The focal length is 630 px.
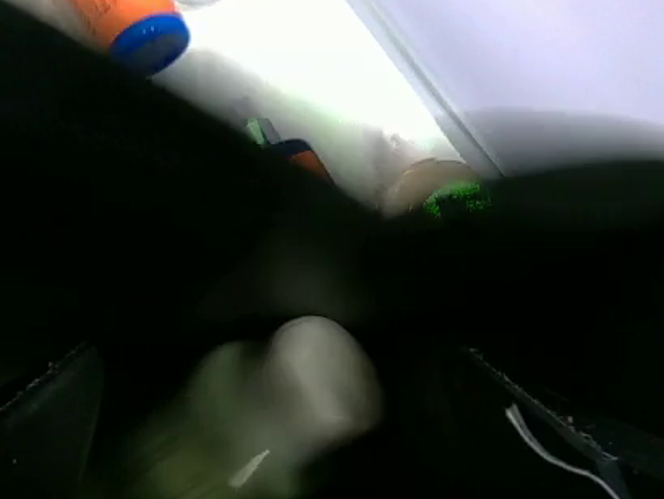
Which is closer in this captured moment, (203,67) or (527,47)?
(203,67)

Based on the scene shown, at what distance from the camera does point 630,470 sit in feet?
0.265

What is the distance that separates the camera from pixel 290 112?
1.529ft

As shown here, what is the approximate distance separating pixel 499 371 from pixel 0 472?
0.094 m

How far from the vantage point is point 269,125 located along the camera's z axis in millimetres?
451

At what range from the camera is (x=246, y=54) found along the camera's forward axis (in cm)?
46.9

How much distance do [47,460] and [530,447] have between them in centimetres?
8.6

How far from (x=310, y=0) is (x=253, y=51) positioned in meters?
0.083

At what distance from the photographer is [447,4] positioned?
0.585m

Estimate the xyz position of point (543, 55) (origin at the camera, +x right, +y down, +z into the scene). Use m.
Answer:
(0.177, -0.162, 0.553)

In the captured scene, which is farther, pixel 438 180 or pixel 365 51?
pixel 365 51

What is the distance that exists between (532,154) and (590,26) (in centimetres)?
12.5

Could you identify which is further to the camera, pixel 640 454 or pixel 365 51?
pixel 365 51

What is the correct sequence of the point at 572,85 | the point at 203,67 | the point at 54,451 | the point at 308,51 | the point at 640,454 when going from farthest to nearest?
the point at 572,85 > the point at 308,51 > the point at 203,67 > the point at 54,451 > the point at 640,454

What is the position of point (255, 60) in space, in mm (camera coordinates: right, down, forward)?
(-57, -139, 470)

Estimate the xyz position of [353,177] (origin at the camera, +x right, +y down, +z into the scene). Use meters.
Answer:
(0.015, -0.052, 0.469)

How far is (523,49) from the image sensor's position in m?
0.562

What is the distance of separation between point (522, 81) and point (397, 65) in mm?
113

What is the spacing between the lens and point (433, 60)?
0.607 m

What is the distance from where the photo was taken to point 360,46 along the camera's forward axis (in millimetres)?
526

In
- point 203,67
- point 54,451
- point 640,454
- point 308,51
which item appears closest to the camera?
point 640,454

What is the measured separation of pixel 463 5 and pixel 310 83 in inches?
7.20

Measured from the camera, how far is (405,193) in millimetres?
448
